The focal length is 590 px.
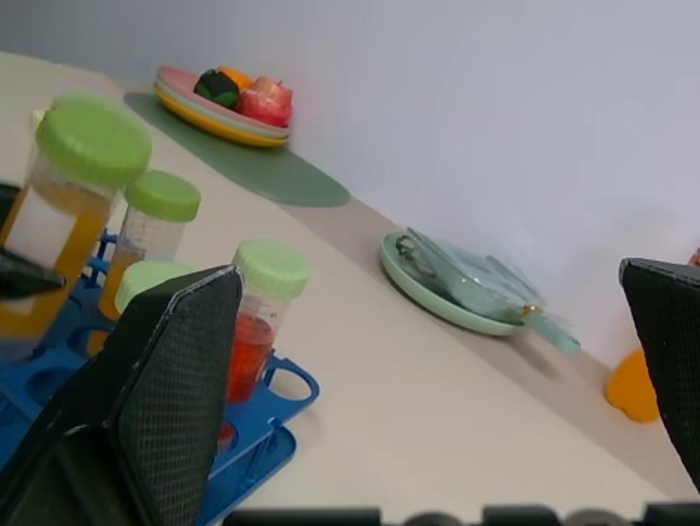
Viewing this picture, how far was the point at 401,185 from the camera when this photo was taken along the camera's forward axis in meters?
0.811

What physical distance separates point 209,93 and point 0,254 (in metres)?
0.641

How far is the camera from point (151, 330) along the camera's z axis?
0.239 feet

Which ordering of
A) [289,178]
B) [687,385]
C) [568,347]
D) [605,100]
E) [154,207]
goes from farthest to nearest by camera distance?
1. [289,178]
2. [605,100]
3. [568,347]
4. [154,207]
5. [687,385]

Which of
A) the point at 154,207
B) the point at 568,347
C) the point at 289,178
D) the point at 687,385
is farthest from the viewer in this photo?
the point at 289,178

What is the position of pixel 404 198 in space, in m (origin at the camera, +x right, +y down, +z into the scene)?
(0.076, -0.088, 0.809)

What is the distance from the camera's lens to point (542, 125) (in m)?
0.698

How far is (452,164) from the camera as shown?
76.6 centimetres

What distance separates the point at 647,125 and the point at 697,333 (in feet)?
2.123

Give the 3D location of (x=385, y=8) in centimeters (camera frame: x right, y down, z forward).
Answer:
(4.8, -34.4, 79.9)

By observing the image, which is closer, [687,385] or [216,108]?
[687,385]

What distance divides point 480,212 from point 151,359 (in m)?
0.712

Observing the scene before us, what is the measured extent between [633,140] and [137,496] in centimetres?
69.0

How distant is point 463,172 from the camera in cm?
75.8

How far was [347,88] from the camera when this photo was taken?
33.19 inches

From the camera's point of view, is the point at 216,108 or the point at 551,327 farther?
the point at 216,108

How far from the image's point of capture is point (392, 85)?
804 millimetres

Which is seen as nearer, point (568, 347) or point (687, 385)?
point (687, 385)

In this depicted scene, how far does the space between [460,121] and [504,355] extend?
32.2cm

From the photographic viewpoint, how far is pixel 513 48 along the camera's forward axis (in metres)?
0.709

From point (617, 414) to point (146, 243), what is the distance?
49.2 centimetres

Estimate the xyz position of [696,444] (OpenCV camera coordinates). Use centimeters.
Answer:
(4.8, 2.5, 7.7)

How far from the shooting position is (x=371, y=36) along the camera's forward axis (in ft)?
2.672
